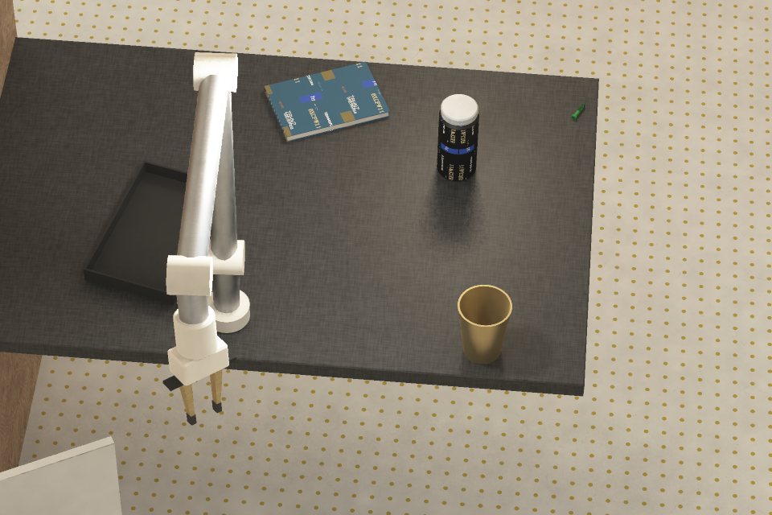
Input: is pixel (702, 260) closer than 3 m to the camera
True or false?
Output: False.
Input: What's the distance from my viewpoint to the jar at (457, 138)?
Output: 4.37 m.
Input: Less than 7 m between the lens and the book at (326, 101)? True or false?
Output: True.
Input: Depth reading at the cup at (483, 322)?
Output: 4.22 m.
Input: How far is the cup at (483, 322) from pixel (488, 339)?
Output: 0.08 m.
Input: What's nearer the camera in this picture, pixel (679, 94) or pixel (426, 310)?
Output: Pixel (426, 310).
